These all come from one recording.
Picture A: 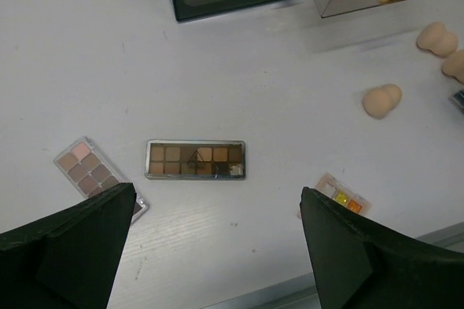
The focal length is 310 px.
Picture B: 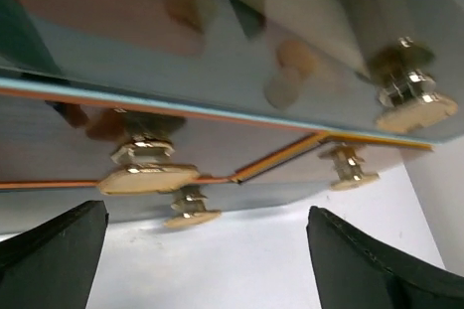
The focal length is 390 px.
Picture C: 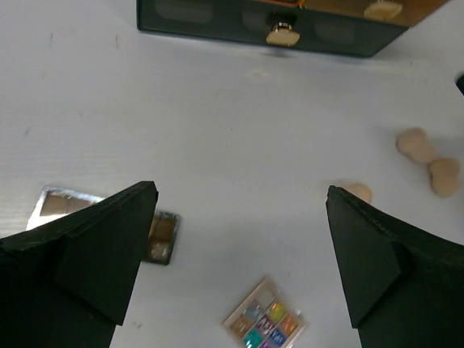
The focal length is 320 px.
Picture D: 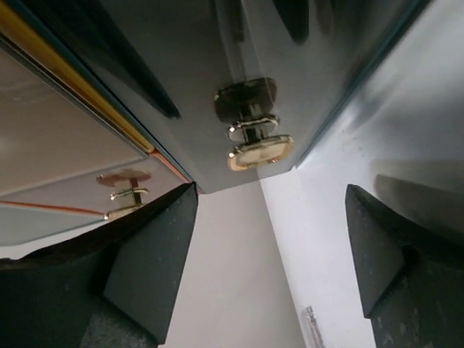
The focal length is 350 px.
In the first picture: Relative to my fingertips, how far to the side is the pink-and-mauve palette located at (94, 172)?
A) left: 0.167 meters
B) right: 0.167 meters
A
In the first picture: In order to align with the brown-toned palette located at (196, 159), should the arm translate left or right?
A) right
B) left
B
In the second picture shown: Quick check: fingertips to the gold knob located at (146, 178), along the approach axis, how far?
0.011 meters
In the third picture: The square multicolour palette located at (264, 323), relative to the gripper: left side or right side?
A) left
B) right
B
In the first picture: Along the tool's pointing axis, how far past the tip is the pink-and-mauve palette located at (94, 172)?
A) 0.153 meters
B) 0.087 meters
A
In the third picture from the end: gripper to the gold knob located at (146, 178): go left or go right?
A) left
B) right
A
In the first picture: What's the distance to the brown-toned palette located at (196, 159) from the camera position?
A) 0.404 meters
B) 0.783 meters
A
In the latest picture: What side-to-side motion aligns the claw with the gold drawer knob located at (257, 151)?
left: 0.004 meters
